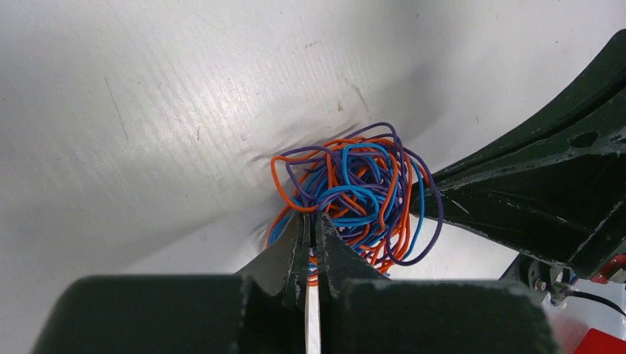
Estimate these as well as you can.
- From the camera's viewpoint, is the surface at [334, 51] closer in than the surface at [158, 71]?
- no
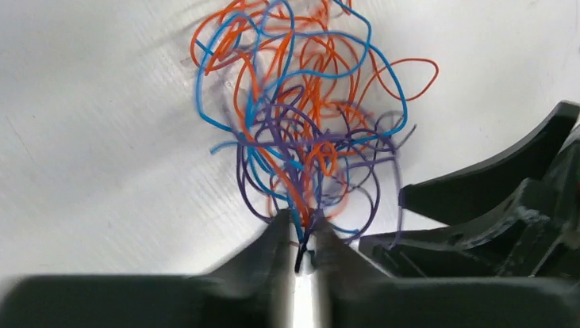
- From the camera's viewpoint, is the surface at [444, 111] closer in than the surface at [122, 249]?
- no
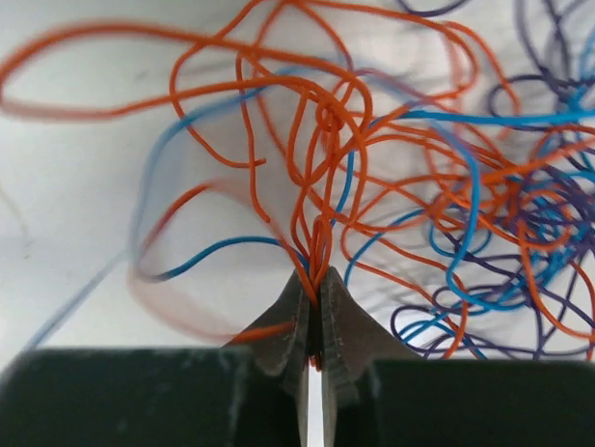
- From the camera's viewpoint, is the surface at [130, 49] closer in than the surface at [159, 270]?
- yes
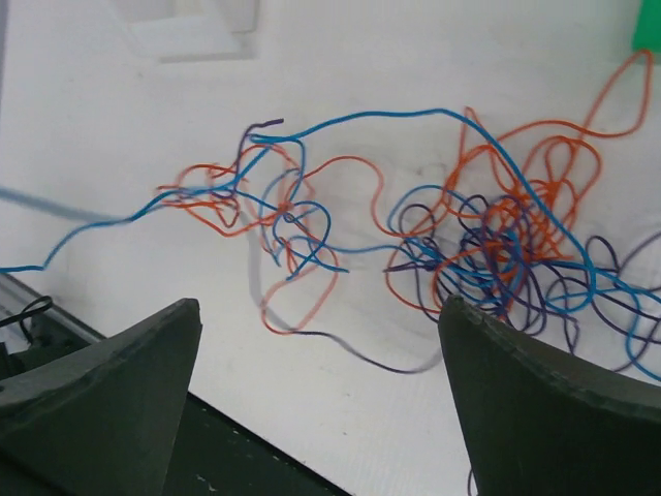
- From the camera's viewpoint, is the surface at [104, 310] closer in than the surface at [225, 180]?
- no
